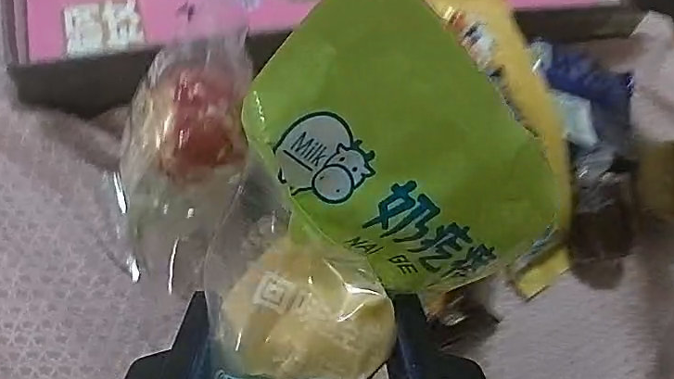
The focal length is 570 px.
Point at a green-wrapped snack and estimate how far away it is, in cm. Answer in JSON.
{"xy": [392, 144], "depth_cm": 9.6}
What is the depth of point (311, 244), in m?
0.109
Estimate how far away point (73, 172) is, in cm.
16.5
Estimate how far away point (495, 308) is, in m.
0.178
